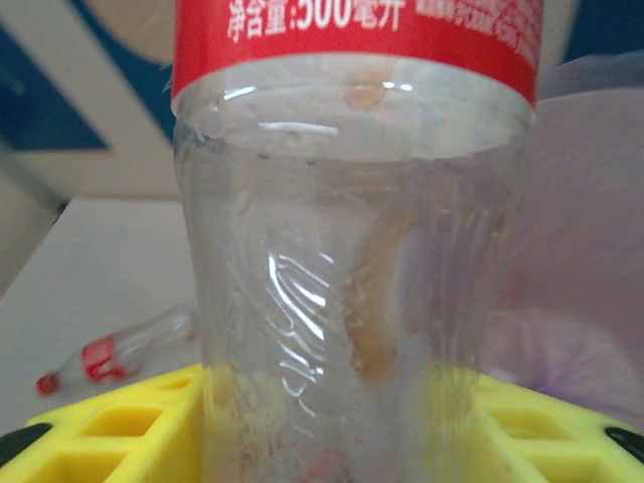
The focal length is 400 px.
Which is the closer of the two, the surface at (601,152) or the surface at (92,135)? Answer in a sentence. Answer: The surface at (601,152) is in front.
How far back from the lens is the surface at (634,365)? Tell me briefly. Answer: Around 16 inches.
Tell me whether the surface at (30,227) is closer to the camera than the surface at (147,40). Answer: nope
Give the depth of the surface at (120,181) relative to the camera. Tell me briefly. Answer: 30 inches, roughly.
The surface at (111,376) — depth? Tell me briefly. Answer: Maybe 21 inches.
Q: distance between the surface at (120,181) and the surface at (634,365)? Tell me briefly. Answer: Just about 33 inches.
